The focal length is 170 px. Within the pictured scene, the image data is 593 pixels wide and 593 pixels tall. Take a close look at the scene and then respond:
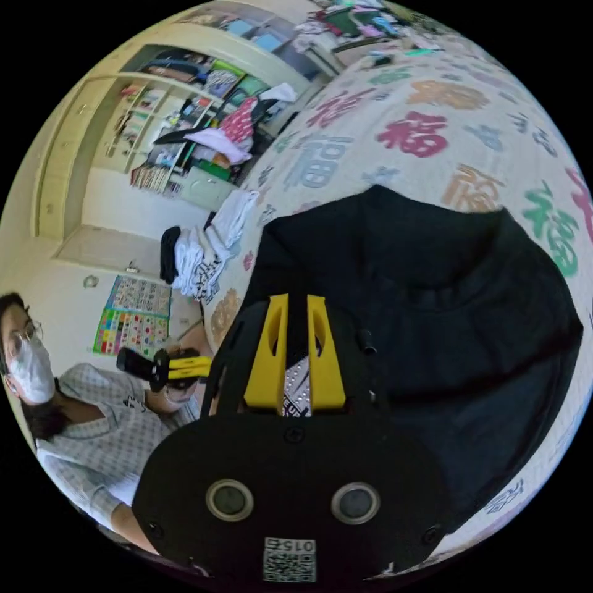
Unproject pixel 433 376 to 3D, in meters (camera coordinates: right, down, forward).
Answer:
(0.111, 0.061, 0.108)

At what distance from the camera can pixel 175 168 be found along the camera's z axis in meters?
1.143

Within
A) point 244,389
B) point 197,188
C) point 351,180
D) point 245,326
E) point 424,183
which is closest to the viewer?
point 244,389

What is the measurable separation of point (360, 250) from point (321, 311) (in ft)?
0.357

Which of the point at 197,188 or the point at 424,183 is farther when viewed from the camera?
the point at 197,188

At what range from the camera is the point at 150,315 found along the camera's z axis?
4.132 feet

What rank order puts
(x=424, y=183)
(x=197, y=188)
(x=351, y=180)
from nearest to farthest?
(x=424, y=183)
(x=351, y=180)
(x=197, y=188)

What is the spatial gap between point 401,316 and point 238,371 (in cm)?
13.7

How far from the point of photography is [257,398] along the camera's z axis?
0.059 m

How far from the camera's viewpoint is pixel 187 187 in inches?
53.14

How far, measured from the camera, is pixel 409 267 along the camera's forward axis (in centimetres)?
13.7

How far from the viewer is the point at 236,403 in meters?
0.057

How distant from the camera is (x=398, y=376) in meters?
0.129

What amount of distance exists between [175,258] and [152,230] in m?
2.212

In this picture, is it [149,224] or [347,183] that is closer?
[347,183]

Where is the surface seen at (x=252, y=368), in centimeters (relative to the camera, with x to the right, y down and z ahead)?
(-2.0, 2.9, 7.1)

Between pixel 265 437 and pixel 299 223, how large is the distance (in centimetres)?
24.6

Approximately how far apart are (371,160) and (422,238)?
13.9 centimetres

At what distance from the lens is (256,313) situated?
0.099 meters

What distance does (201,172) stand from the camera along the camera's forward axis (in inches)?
51.46

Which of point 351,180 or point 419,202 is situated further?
point 351,180

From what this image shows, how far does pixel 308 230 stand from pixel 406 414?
23.7 cm

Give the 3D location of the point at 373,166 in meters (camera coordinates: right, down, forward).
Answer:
(0.099, -0.176, 0.173)
